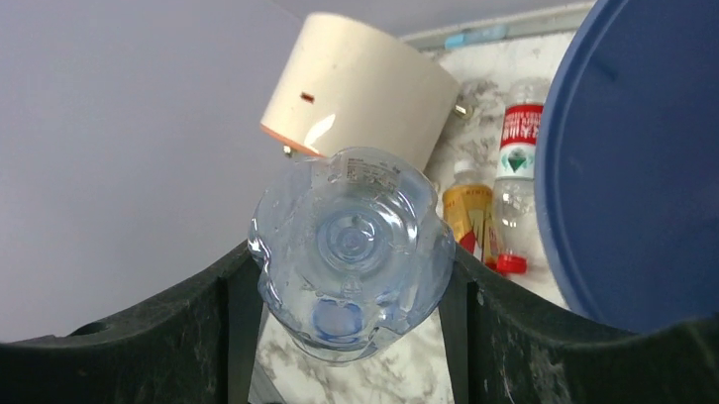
Question: is the bottle near <350, 240> thinner than 10 centimeters across
Reply YES or NO.
Answer: YES.

Question: Report the depth value at the red label near <522, 118>.
Answer: Approximately 48.7 centimeters.

Question: Between the white cap near <463, 164> and the bottle near <350, 240>, how far is it?
Answer: Roughly 46.6 centimeters in a straight line.

